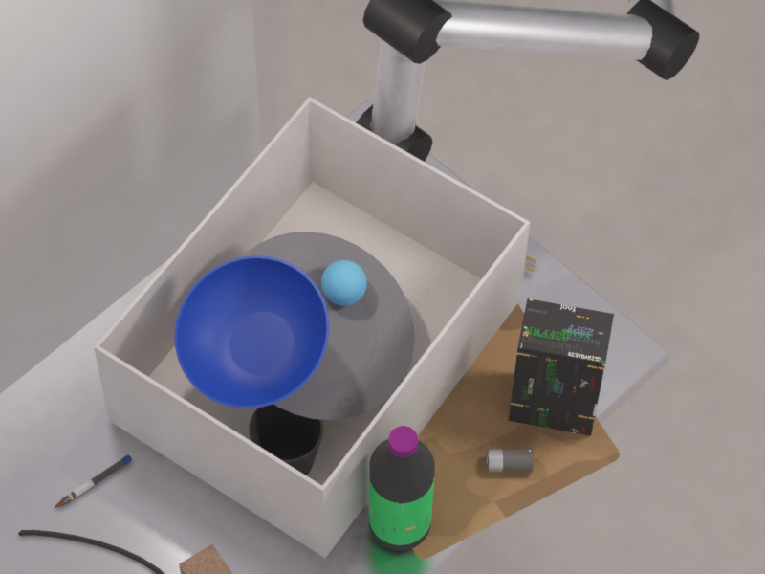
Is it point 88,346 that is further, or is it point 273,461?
point 88,346

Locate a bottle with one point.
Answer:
(401, 490)

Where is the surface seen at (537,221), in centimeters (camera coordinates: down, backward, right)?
(-10.6, -358.8, 25.1)

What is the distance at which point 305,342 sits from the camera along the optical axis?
2.412m

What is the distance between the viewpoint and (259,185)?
8.347 ft

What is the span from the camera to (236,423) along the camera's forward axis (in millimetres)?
2520

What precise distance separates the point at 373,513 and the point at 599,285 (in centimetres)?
120.5

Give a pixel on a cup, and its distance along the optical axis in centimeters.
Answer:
(287, 436), 250.5 centimeters

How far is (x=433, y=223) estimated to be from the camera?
8.493ft

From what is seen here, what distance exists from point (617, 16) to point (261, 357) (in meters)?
0.565

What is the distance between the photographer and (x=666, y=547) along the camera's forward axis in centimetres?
329.5

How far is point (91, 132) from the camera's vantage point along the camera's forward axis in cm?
276.6

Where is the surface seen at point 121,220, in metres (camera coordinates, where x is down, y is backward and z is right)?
(-0.089, -2.971, -0.349)

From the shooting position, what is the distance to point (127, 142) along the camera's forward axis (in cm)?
284.8

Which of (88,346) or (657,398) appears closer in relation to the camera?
(88,346)

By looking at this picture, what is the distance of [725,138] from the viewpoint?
12.059 feet

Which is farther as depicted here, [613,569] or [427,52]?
[613,569]

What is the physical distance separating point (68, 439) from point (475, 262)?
514 millimetres

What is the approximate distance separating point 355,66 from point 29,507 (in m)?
1.459
